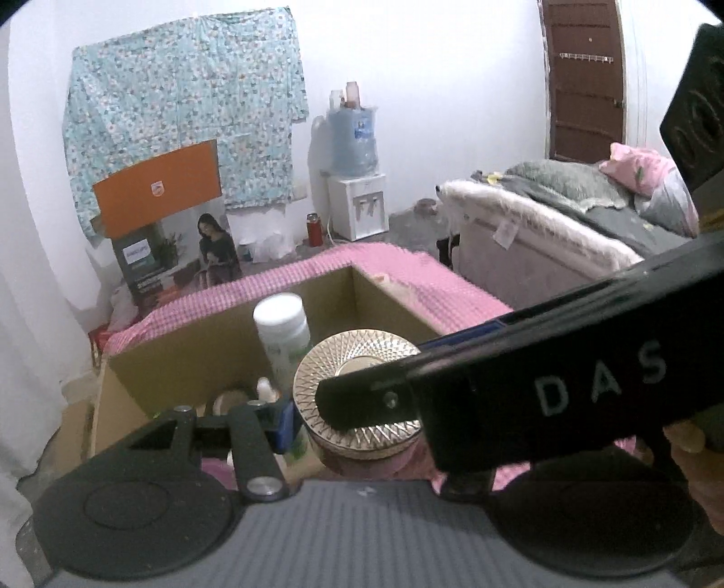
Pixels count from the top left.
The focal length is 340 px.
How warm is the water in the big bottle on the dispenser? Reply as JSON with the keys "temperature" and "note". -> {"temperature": null, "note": "The photo can't show how warm the water is."}
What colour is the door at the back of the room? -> The door is dark brown.
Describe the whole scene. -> A black gripper reaches over a table in a white-walled room, with a round, patterned, shiny object between its jaws and an open cardboard box holding a few items just beyond. Behind the table are a water dispenser, a bed piled with bedding, and a door. A patterned blue cloth hangs on the back wall.
Which is nearer in depth, the bed at column 566, row 226 or point column 133, row 312? -> the bed at column 566, row 226
